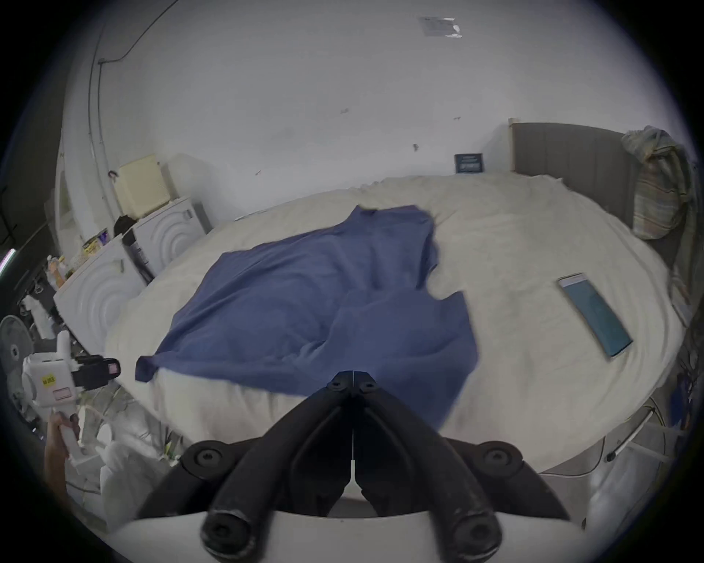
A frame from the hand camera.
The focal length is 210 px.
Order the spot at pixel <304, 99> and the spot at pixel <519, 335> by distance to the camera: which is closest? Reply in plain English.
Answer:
The spot at pixel <519, 335> is the nearer one.
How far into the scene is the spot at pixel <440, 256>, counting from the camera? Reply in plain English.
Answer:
That's 337 mm.
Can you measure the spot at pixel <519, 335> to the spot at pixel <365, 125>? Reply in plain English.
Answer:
Looks like 1192 mm.
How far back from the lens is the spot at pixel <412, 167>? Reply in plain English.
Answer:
1037 mm from the camera.
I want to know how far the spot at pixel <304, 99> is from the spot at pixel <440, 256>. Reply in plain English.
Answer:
~1199 mm
